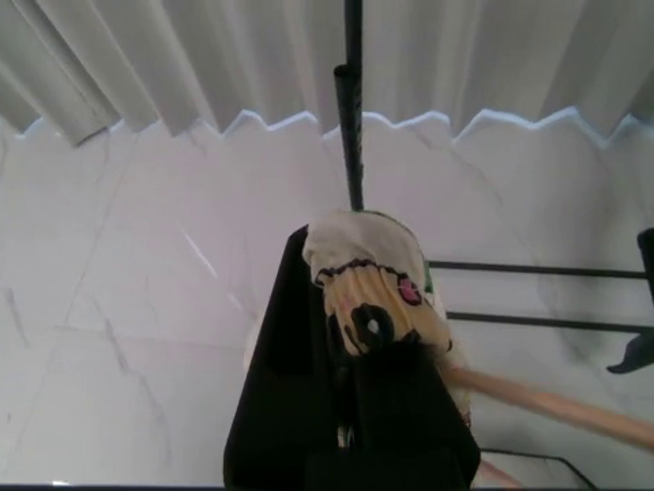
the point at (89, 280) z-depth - 130 centimeters
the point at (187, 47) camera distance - 123 centimeters
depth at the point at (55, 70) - 134 centimeters
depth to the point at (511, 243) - 125 centimeters
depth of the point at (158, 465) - 104 centimeters
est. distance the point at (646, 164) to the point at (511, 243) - 45 centimeters
